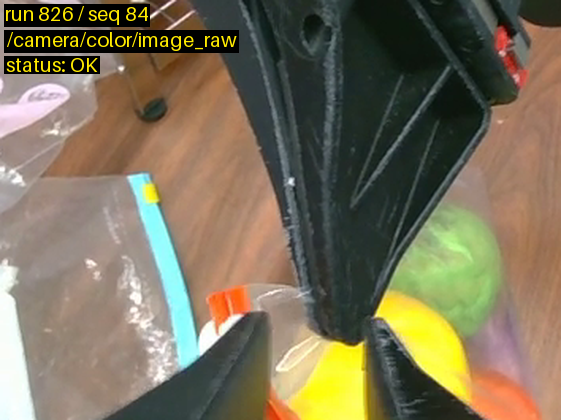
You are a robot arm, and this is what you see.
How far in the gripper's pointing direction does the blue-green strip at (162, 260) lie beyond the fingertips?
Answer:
18 cm
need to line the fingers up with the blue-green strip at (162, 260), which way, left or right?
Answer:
left
